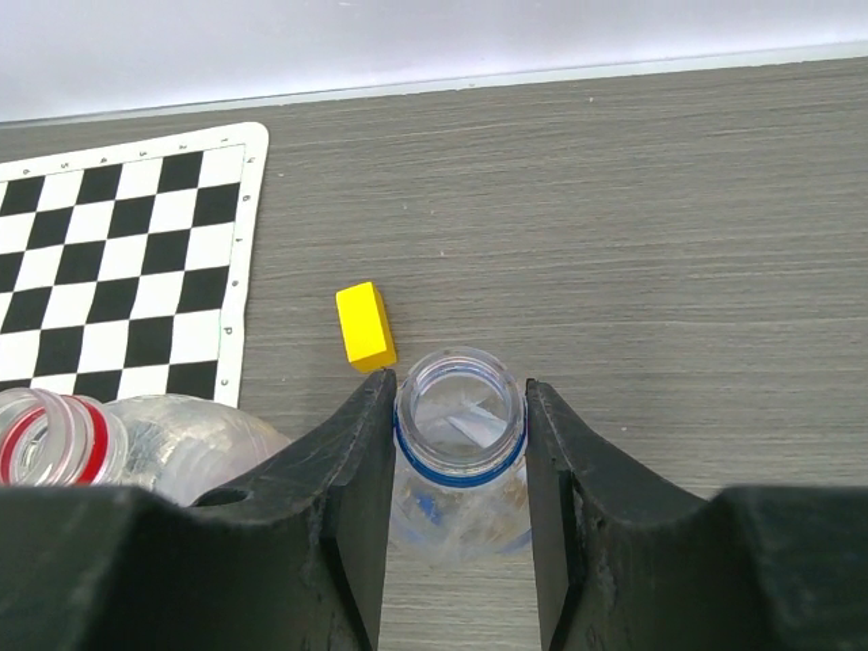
**Coming at the bottle near x=168, y=444 from the side opposite the gripper: is that from the left or right in the image?**
left

**Turn this picture through a full turn: is the bottle near x=168, y=444 then on the left or right of it?**
left

